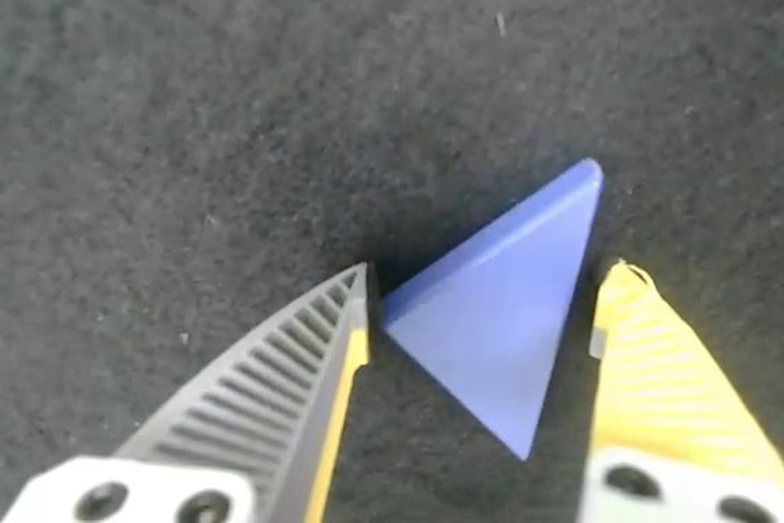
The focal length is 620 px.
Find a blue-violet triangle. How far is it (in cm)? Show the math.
Location: (495, 325)
Edge pixels: (421, 271), (567, 312)
Span in the image = √((567 − 421)² + (312 − 271)²) = 152 px
Actual span ≈ 2.8 cm
Depth = focal length × actual span ÷ span in the image = 620 × 2.8 ÷ 152 = 11.4 cm
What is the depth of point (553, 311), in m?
0.11
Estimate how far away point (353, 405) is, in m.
0.13
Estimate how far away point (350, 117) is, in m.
0.11
